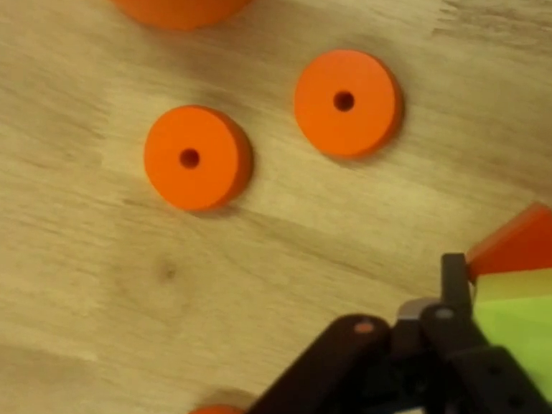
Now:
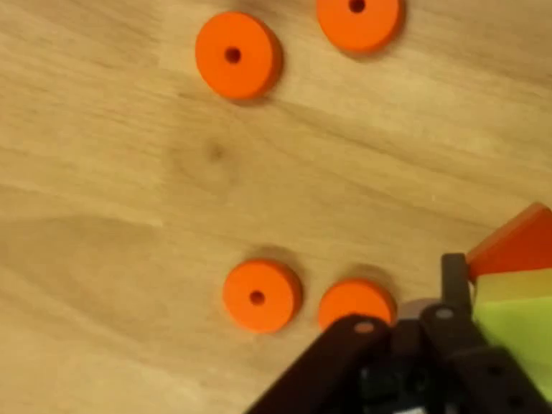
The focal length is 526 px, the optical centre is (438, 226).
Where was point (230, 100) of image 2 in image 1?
[186, 210]
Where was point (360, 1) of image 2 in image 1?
[349, 97]
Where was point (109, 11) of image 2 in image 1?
[47, 102]
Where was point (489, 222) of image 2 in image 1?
hidden
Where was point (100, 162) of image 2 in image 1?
[24, 280]
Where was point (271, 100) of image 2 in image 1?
[237, 211]
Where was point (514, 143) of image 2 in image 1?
hidden
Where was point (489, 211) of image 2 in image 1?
hidden
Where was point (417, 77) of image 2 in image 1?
[417, 186]
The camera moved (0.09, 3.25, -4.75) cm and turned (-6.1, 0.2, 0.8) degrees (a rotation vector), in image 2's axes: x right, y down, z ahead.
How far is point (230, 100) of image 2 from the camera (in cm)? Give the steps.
Match in image 1: (186, 210)
Lens distortion: small
With the camera's turn undone = (186, 210) rotated by (6.1, -0.2, -0.8) degrees = (181, 157)
Parallax in y = 157 - 100 = 57 px
Pixels from centre = 157 - 226 = -69 px
Depth = (focal length · move down - pixels from centre · move ahead) / parallax = (526 · 3.25 - (-69) · (-4.75)) / 57 = (1709.5 - 327.75) / 57 = 1381.75 / 57 = 24.2 cm
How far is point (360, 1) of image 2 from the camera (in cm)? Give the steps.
Match in image 1: (349, 97)
Lens distortion: small
With the camera's turn undone = (349, 97) rotated by (6.1, -0.2, -0.8) degrees = (342, 37)
Parallax in y = 37 - 1 = 36 px
Pixels from centre = 37 - 226 = -189 px
Depth = (focal length · move down - pixels from centre · move ahead) / parallax = (526 · 3.25 - (-189) · (-4.75)) / 36 = (1709.5 - 897.75) / 36 = 811.75 / 36 = 22.5 cm
